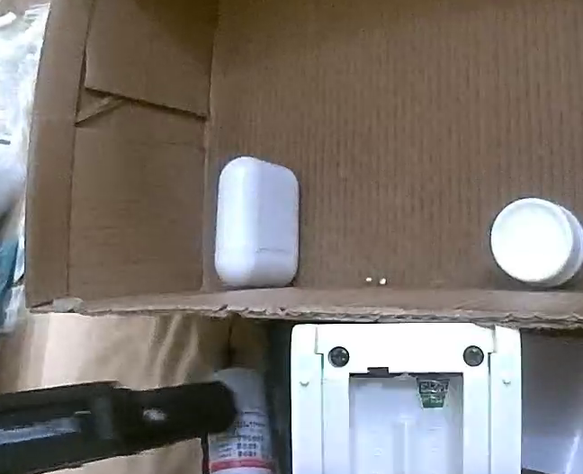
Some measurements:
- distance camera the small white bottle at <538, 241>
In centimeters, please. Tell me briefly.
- The z-distance from the camera to the small white bottle at <538, 241> is 14.3cm.
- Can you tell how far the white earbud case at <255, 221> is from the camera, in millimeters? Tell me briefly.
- The white earbud case at <255, 221> lies at roughly 227mm from the camera.
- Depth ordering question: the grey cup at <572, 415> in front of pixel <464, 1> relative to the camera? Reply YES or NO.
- YES
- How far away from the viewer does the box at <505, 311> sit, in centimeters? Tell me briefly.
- Looking through the camera, the box at <505, 311> is about 10.1cm away.
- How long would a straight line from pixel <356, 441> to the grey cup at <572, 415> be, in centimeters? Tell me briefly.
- The 3D distance between pixel <356, 441> and the grey cup at <572, 415> comes to 7.1cm.
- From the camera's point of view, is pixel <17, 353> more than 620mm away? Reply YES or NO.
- YES
